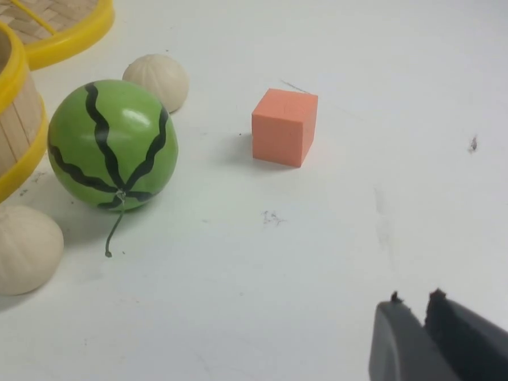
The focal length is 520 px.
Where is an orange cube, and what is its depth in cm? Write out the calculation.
Location: (284, 113)
Edge pixels: (277, 162), (287, 91)
Size in pixels = sqrt((287 - 277)^2 + (162 - 91)^2) = 72 px
Physical size: about 4.7 cm
Distance = focal length * physical size / size in pixels = 520 * 4.7 / 72 = 33.9 cm
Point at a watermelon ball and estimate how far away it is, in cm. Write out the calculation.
Location: (112, 137)
Edge pixels: (76, 89), (147, 200)
Size in pixels = sqrt((147 - 76)^2 + (200 - 89)^2) = 132 px
Physical size: about 7.2 cm
Distance = focal length * physical size / size in pixels = 520 * 7.2 / 132 = 28.4 cm
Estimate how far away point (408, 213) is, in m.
0.296
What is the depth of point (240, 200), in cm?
31.7
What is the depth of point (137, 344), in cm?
24.7
